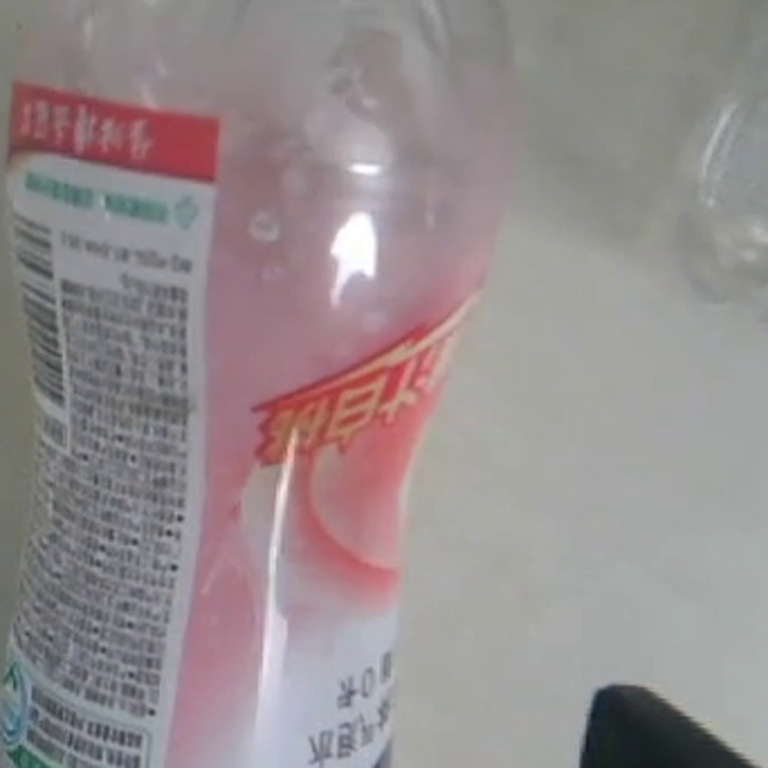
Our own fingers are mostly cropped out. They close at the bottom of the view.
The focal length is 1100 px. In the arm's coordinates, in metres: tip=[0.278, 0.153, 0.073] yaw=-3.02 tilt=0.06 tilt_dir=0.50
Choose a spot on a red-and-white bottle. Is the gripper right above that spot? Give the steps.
Red-and-white bottle: at (216, 526)
Spot straight below the gripper: (275, 648)
Gap right in the picture: about -0.008 m
Gap up in the picture: about 0.016 m
Picture right, in the arm's axes = (cos(yaw), sin(yaw)) = (cos(-3.02), sin(-3.02)) = (-0.993, -0.121)
Picture up, in the arm's axes = (-sin(yaw), cos(yaw)) = (0.121, -0.993)
Move = gap right * picture right + gap up * picture up = -0.008 * (-0.993, -0.121) + 0.016 * (0.121, -0.993) = (0.010, -0.015) m
Goal = tip + move = (0.278, 0.153) + (0.010, -0.015) = (0.288, 0.138) m
Distance to move = sqrt(0.010^2 + (-0.015)^2) = 0.018 m
Lined up (within 0.02 m)? 0.018 < 0.02, so yes
